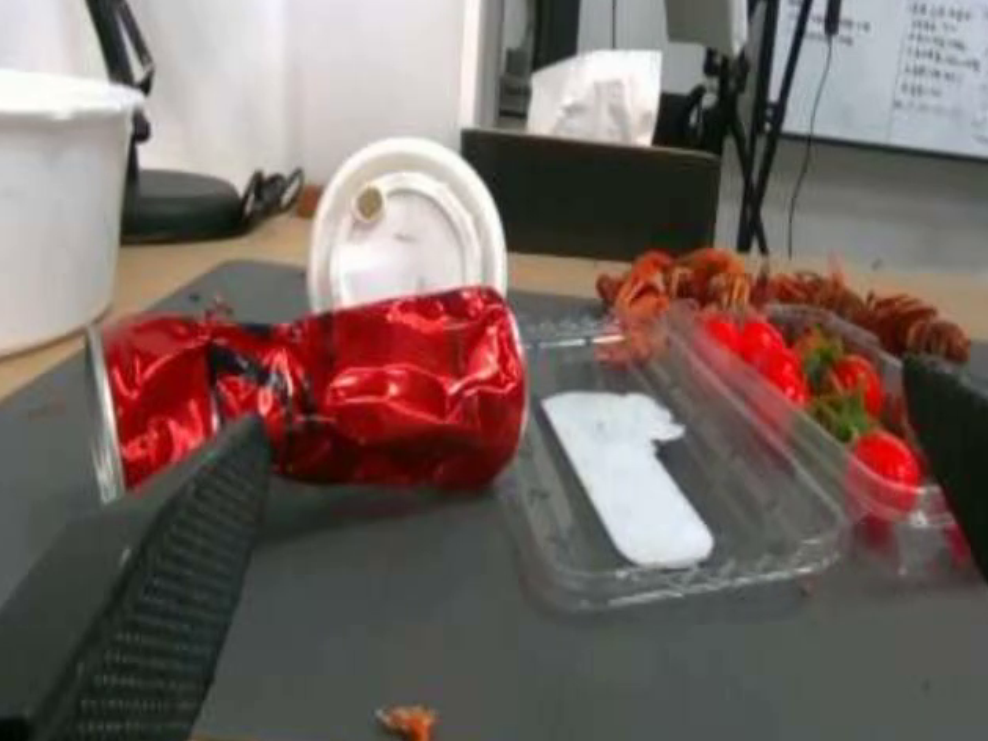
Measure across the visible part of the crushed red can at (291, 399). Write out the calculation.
Real size ≈ 12.7 cm
Opposite edges: (97, 413), (523, 383)
Apparent size = √((523 - 97)² + (413 - 383)²) = 427 px
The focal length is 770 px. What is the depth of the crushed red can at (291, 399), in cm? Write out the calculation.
Depth = focal length × real size / apparent size = 770 × 12.7 / 427 = 22.9 cm
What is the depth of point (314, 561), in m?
0.229
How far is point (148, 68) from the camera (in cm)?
60.6
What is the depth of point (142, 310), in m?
0.429
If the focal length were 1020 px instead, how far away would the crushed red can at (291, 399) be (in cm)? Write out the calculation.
Depth = focal length × real size / apparent size = 1020 × 12.7 / 427 = 30.3 cm
